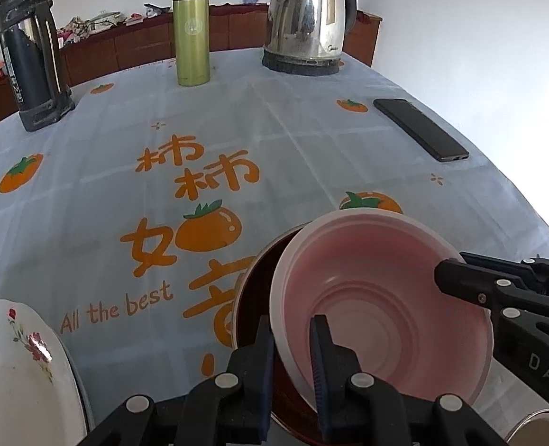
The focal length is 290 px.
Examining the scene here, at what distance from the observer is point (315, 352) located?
9.2cm

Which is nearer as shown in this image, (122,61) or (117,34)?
(117,34)

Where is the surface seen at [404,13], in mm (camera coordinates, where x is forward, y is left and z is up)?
(1593, -924, 1597)

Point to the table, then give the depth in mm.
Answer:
(240, 136), 336 mm

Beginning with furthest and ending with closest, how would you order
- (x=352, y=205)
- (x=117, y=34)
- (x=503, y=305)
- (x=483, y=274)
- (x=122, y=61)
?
(x=122, y=61) > (x=117, y=34) > (x=352, y=205) > (x=483, y=274) > (x=503, y=305)

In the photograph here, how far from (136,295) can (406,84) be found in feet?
7.483

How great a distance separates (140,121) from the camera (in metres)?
0.373

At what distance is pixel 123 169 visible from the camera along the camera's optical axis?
0.967 feet

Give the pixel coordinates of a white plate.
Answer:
(3,396)

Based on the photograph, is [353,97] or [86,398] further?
[353,97]

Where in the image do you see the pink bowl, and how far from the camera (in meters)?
[382, 302], 0.166 meters

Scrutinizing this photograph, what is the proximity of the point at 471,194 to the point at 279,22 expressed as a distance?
1.473 feet

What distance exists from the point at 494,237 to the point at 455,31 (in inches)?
70.64

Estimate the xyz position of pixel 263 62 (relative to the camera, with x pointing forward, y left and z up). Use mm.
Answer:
(538, 27, 333)

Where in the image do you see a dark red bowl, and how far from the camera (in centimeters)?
(251, 297), 13.7 centimeters

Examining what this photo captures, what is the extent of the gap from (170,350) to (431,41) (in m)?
2.152

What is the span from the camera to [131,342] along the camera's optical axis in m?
0.170

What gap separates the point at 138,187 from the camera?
273mm

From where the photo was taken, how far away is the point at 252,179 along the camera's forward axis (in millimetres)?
282

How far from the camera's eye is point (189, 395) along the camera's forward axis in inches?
2.62

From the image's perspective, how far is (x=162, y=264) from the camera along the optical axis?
8.40 inches
